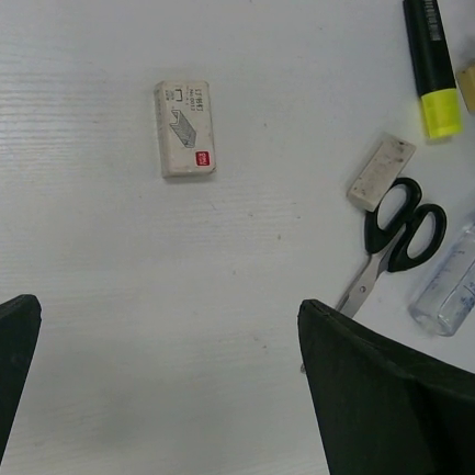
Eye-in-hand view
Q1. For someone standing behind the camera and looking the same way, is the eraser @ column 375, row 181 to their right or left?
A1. Right

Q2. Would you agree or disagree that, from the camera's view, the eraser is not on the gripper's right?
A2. Disagree

